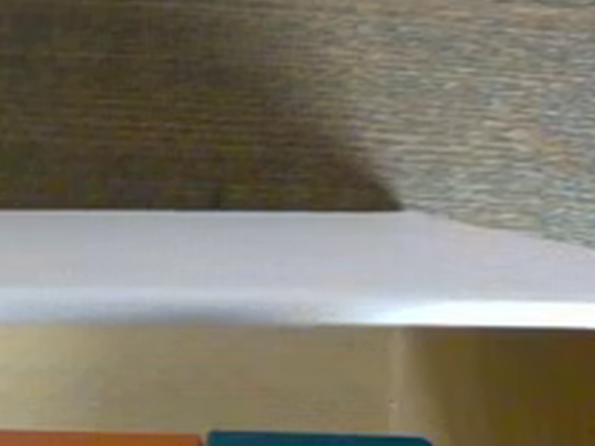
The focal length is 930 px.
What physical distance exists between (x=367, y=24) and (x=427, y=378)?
0.07 meters

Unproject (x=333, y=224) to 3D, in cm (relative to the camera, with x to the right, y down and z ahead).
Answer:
(0.5, 0.0, 15.3)

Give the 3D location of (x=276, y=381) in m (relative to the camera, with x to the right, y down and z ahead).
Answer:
(-0.004, 0.030, 0.172)

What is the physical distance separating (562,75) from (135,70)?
0.08m

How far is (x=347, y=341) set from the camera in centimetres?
17.3

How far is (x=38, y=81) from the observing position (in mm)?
162

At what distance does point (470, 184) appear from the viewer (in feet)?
0.59

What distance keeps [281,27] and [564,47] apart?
0.05m

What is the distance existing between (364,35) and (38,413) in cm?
9.1

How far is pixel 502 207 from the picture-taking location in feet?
0.59

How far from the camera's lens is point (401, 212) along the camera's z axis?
17.5cm

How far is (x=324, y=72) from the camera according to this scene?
0.563 feet

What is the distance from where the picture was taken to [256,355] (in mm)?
171

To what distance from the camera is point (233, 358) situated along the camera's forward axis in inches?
6.71

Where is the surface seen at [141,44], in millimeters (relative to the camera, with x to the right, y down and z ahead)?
(-28, -32, 165)

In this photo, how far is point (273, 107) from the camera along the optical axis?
17.0 cm
